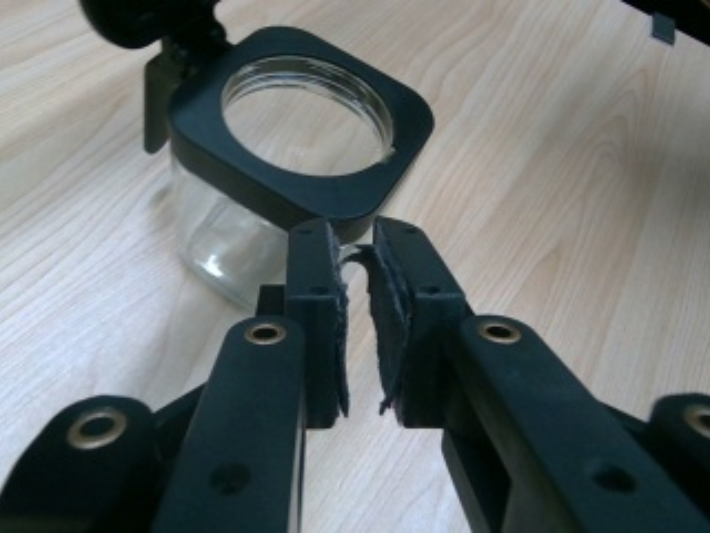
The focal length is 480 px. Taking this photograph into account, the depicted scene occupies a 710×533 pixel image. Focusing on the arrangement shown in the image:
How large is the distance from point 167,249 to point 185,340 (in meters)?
0.045

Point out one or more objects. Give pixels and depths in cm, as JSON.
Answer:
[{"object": "black square collar", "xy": [300, 123], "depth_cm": 27.2}]

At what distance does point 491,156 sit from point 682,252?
123 mm

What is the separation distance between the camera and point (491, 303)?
0.784 ft

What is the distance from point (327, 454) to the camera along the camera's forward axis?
0.180 metres

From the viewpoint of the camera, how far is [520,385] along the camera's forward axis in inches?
2.53

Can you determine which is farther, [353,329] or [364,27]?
[364,27]

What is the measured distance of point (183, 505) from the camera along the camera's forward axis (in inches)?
1.82

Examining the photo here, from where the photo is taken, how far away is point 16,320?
0.174 meters

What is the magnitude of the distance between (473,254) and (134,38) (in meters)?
0.182

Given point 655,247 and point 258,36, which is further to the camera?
point 655,247

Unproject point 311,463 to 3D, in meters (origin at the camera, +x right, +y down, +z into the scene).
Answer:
(-0.016, 0.073, 0.177)

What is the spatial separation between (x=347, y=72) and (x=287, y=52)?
22 millimetres

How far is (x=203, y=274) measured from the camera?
0.657 ft

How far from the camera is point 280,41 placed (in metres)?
0.165

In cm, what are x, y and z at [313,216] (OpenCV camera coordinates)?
(-1.2, -1.4, 13.4)

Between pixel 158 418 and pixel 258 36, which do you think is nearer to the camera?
pixel 158 418

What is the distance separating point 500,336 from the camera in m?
0.078
